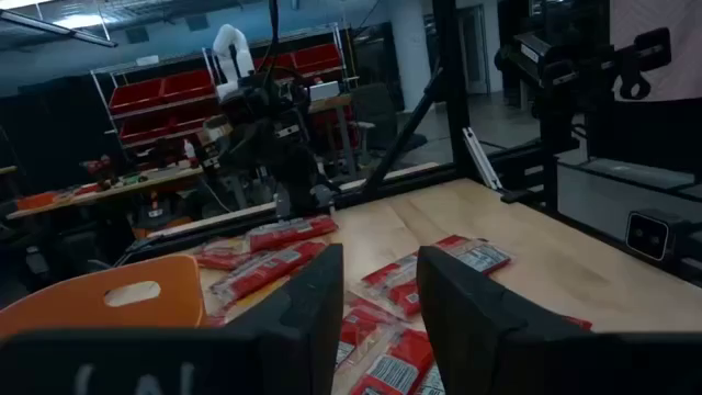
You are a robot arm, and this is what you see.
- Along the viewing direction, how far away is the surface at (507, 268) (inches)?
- 16.9 in
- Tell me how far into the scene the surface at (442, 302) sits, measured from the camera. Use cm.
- 8.4 cm
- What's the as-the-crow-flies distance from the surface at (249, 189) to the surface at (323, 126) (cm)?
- 109.7 cm
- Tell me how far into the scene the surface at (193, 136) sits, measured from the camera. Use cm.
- 340.1 cm
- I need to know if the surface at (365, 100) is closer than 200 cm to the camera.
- nope
